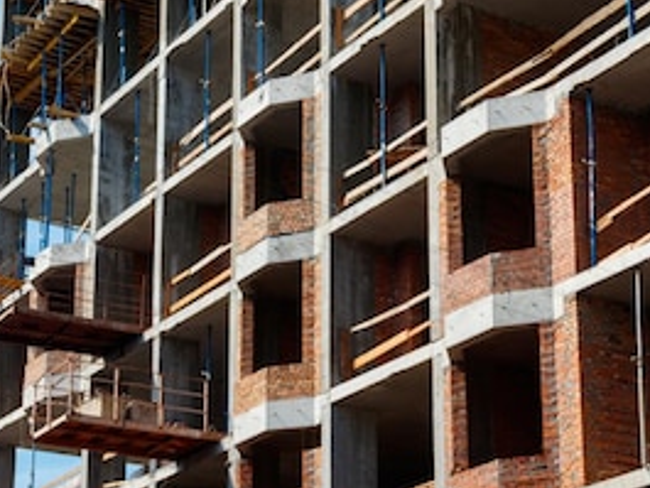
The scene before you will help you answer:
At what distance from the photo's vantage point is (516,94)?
83.2ft

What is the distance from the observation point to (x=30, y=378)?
39.5m

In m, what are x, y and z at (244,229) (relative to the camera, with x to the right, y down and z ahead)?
(-1.35, -0.24, 31.30)

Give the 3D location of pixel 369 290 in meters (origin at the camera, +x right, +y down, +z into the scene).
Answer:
(0.69, 0.73, 29.56)

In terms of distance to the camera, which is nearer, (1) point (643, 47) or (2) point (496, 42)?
(1) point (643, 47)

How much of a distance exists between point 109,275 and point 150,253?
0.96 metres

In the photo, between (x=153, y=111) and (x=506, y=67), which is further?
(x=153, y=111)

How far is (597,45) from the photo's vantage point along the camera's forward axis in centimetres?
2489

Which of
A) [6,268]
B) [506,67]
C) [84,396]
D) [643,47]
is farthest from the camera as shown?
[6,268]

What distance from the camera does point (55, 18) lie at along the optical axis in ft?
133

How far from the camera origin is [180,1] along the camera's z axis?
3717cm

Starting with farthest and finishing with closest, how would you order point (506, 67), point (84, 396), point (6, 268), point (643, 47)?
point (6, 268), point (84, 396), point (506, 67), point (643, 47)

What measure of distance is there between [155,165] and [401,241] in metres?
10.2

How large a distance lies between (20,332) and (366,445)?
28.9ft

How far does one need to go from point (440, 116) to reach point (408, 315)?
3740mm

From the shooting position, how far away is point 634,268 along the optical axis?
23.0 metres

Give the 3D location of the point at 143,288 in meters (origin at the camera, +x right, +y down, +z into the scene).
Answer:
(-3.64, 0.88, 37.46)

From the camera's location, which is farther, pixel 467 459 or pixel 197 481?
pixel 197 481

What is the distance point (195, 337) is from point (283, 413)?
5499mm

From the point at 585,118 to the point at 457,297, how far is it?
294 centimetres

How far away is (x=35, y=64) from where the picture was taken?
139ft

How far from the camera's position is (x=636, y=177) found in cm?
2528

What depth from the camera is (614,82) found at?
24.4m
